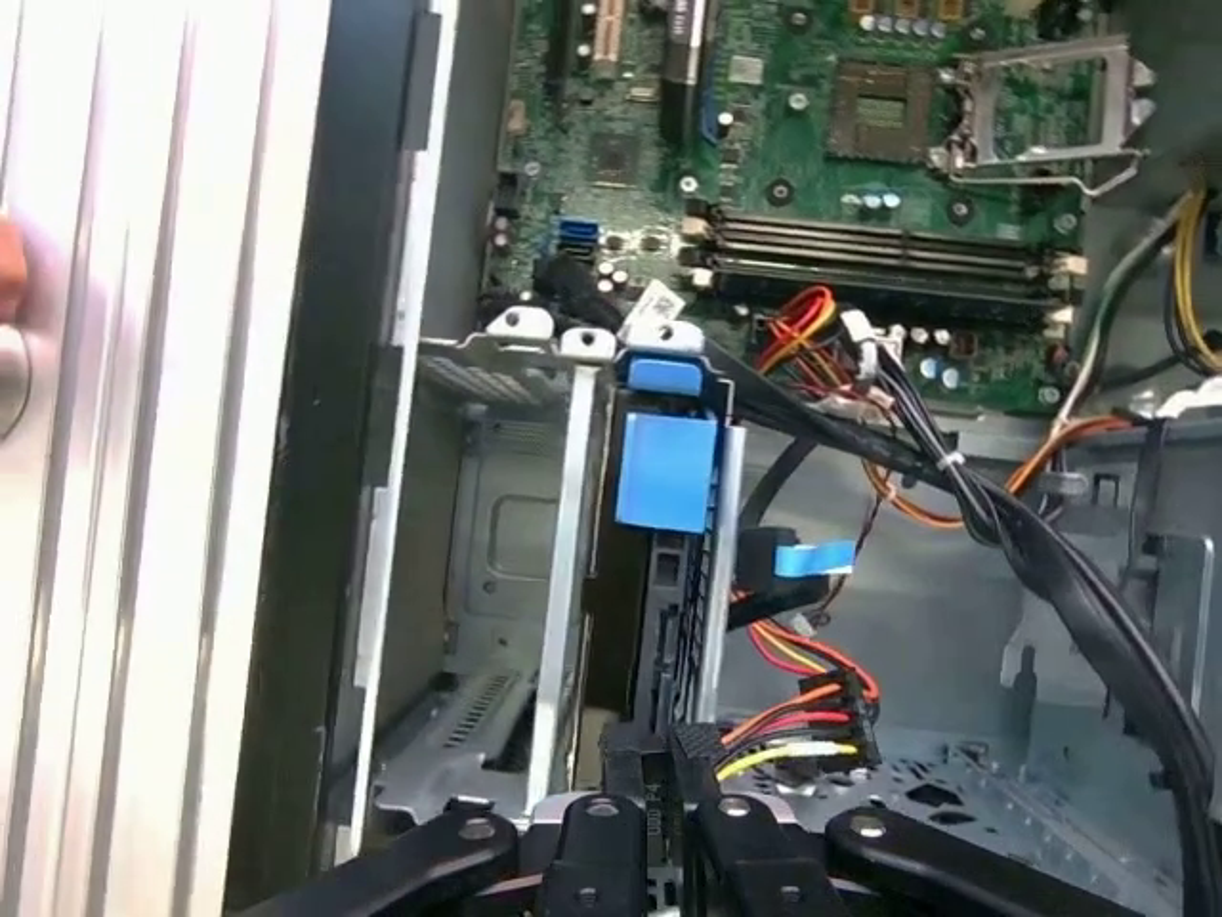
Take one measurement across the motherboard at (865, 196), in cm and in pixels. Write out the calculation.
Real size: about 24.2 cm
Edge pixels: (501, 176), (1082, 208)
Apparent size = sqrt((1082 - 501)^2 + (208 - 176)^2) = 582 px
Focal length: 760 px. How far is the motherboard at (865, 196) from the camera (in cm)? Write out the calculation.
Depth = focal length * real size / apparent size = 760 * 24.2 / 582 = 31.6 cm
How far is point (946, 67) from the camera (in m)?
0.315
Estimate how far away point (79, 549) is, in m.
0.347
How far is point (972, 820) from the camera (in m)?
0.260
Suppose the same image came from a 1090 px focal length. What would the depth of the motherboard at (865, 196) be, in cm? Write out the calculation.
Depth = focal length * real size / apparent size = 1090 * 24.2 / 582 = 45.3 cm
